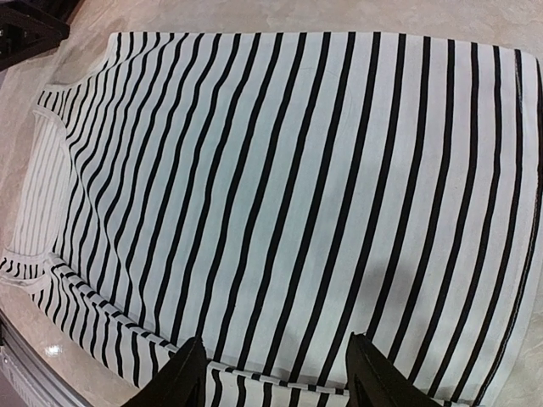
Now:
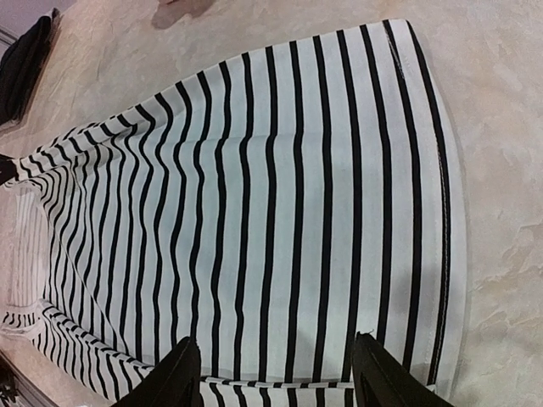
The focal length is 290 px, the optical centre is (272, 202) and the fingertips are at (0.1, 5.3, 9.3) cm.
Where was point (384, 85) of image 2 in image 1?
[505, 112]
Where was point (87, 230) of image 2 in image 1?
[124, 183]
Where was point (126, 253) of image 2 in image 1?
[175, 219]
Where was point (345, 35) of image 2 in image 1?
[478, 50]
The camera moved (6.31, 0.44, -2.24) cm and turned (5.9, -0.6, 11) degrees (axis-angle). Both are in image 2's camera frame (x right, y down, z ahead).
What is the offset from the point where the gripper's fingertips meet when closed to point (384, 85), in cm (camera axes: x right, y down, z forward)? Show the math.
In image 1: (505, 112)
Lens distortion: too large to triangulate
Depth ~ 17.6 cm
Right of the camera ~ 7.6 cm
Down from the camera ~ -8.0 cm
Offset = (right, down, depth) - fingertips = (7.6, -8.0, 17.6) - (0.1, 5.3, 9.3) = (7.5, -13.3, 8.3) cm
Is that point where the fingertips would close? no
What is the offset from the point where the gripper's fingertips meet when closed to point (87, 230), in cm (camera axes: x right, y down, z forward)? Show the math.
In image 1: (124, 183)
Lens distortion: too large to triangulate
Depth ~ 24.8 cm
Right of the camera ~ -18.5 cm
Down from the camera ~ 2.8 cm
Offset = (right, down, depth) - fingertips = (-18.5, 2.8, 24.8) - (0.1, 5.3, 9.3) = (-18.6, -2.5, 15.5) cm
Is that point where the fingertips would close? no
